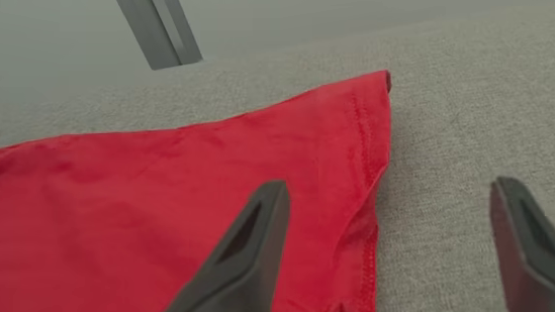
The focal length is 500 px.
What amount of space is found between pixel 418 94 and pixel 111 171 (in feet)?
0.536

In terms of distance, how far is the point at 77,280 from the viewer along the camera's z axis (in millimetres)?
212

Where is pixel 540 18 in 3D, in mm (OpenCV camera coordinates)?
(187, -100, 328)

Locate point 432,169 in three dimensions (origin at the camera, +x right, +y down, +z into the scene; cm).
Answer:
(6.8, 0.6, 21.3)

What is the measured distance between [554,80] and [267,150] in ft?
0.522

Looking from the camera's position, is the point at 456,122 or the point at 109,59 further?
the point at 109,59

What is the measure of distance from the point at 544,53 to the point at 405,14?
14.96 inches

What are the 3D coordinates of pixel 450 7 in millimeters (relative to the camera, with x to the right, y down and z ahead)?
(223, -195, 619)

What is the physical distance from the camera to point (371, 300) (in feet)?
0.516

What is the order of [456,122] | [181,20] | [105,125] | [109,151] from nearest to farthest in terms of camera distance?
[456,122]
[109,151]
[105,125]
[181,20]

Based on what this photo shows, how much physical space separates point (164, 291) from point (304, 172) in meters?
0.070

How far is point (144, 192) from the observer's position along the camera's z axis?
246 mm

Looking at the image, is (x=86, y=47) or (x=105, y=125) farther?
(x=86, y=47)

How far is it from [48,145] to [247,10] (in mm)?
437

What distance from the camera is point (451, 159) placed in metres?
0.215

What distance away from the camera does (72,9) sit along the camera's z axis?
68.8 centimetres

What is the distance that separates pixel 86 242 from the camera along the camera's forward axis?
0.227 meters

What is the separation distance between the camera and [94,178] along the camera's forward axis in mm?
266

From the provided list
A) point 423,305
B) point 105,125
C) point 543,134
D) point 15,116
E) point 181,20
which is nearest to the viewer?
point 423,305

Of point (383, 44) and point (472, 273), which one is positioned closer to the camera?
point (472, 273)

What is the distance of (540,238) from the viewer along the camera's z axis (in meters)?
0.082

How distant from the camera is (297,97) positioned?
10.23 inches

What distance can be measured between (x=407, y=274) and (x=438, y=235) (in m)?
0.021
